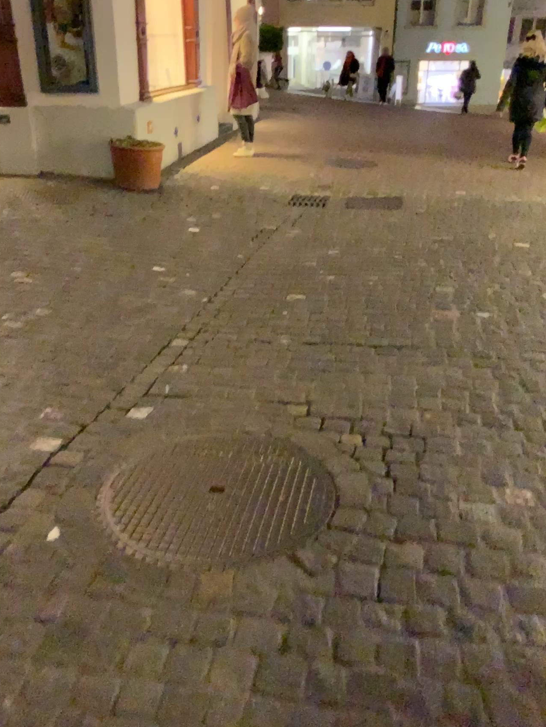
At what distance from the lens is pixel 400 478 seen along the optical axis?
216 cm

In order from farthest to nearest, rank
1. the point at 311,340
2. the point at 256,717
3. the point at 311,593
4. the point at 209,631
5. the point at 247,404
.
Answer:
1. the point at 311,340
2. the point at 247,404
3. the point at 311,593
4. the point at 209,631
5. the point at 256,717

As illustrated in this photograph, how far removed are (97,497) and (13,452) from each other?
436 mm

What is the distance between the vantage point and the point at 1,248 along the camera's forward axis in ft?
14.7

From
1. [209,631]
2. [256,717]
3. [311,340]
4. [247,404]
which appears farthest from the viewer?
[311,340]

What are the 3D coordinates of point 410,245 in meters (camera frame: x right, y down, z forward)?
(0.99, -0.85, 4.87)

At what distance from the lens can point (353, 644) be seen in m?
1.55

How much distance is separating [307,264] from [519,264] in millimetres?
1391

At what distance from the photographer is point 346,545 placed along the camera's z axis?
186cm

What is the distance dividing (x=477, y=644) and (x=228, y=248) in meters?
3.59

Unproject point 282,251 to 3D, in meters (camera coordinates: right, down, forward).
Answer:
(0.07, -0.78, 4.67)

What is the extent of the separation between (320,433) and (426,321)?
1.29 meters

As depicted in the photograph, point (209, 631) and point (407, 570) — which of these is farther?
point (407, 570)

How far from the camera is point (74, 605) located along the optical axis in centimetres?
164

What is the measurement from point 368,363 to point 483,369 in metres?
0.49

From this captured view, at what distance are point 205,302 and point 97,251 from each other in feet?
4.12

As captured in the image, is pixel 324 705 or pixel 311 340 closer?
pixel 324 705

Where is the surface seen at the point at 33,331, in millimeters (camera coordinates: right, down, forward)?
(-1159, -156, 3236)

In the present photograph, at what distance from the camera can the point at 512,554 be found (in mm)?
1823

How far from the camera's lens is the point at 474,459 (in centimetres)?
227

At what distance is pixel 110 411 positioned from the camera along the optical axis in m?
2.58

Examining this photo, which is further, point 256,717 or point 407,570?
point 407,570

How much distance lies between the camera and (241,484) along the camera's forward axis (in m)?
2.12
